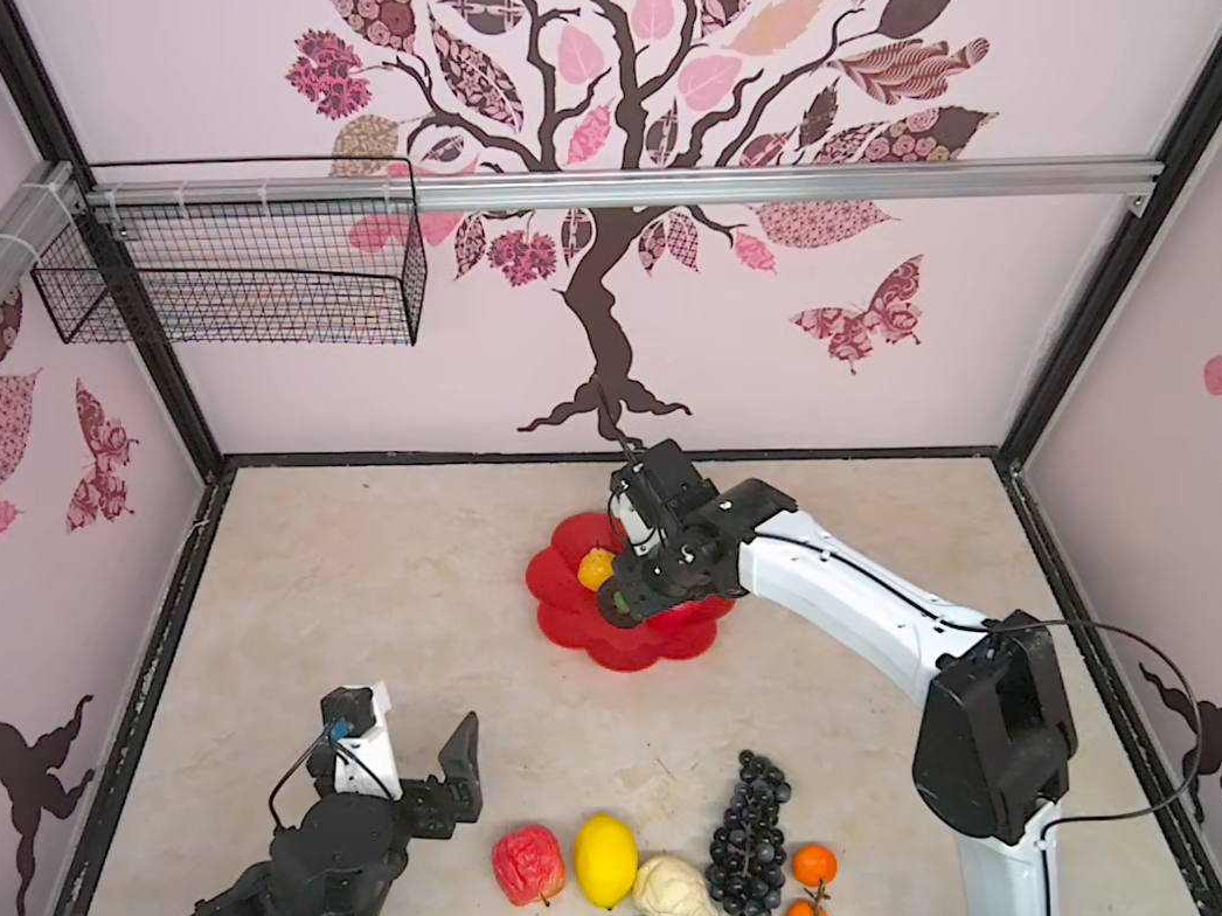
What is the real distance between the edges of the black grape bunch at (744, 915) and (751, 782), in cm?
12.6
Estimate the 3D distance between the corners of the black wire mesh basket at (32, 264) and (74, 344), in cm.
8.2
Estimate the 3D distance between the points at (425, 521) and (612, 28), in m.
0.631
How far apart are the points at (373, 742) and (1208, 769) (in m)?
0.880
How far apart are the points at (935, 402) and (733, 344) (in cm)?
33.2
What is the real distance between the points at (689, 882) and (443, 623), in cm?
43.9
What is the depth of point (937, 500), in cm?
119.5
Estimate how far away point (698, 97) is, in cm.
89.5
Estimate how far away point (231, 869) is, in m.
0.580
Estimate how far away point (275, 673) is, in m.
1.026
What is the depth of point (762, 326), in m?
1.131
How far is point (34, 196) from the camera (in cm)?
84.7
